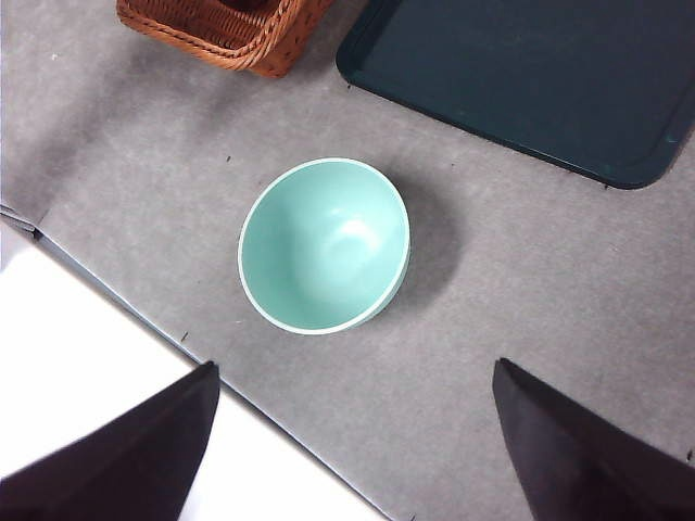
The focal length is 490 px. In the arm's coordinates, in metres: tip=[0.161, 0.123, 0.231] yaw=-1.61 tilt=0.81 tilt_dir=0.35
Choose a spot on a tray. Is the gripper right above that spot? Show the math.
Tray: at (532, 76)
Where the gripper would land: (476, 419)
Offset right in the picture ≈ 0.059 m
Offset up in the picture ≈ 0.236 m
Picture right, in the arm's axes = (cos(yaw), sin(yaw)) = (cos(-1.61), sin(-1.61)) = (-0.039, -0.999)
Picture up, in the arm's axes = (-sin(yaw), cos(yaw)) = (0.999, -0.039)
Move = offset right · picture right + offset up · picture up = 0.059 · (-0.039, -0.999) + 0.236 · (0.999, -0.039) = (0.233, -0.068) m
New position = tip + move = (0.161, 0.123) + (0.233, -0.068) = (0.394, 0.055) m
Length of the move = √(0.233² + (-0.068)²) = 0.243 m
Lined up (within 0.02 m)? 0.243 ≥ 0.02, so no
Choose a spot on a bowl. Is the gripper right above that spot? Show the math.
Bowl: at (324, 245)
Where the gripper would land: (476, 419)
Offset right in the picture ≈ -0.104 m
Offset up in the picture ≈ 0.126 m
Picture right, in the arm's axes = (cos(yaw), sin(yaw)) = (cos(-1.61), sin(-1.61)) = (-0.039, -0.999)
Picture up, in the arm's axes = (-sin(yaw), cos(yaw)) = (0.999, -0.039)
Move = offset right · picture right + offset up · picture up = -0.104 · (-0.039, -0.999) + 0.126 · (0.999, -0.039) = (0.130, 0.099) m
New position = tip + move = (0.161, 0.123) + (0.130, 0.099) = (0.291, 0.222) m
Length of the move = √(0.130² + 0.099²) = 0.163 m
Lined up (within 0.02 m)? 0.163 ≥ 0.02, so no
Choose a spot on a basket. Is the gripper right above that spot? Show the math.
Basket: at (223, 26)
Where the gripper would land: (476, 419)
Offset right in the picture ≈ -0.207 m
Offset up in the picture ≈ 0.357 m
Picture right, in the arm's axes = (cos(yaw), sin(yaw)) = (cos(-1.61), sin(-1.61)) = (-0.039, -0.999)
Picture up, in the arm's axes = (-sin(yaw), cos(yaw)) = (0.999, -0.039)
Move = offset right · picture right + offset up · picture up = -0.207 · (-0.039, -0.999) + 0.357 · (0.999, -0.039) = (0.365, 0.193) m
New position = tip + move = (0.161, 0.123) + (0.365, 0.193) = (0.526, 0.316) m
Length of the move = √(0.365² + 0.193²) = 0.413 m
Lined up (within 0.02 m)? 0.413 ≥ 0.02, so no
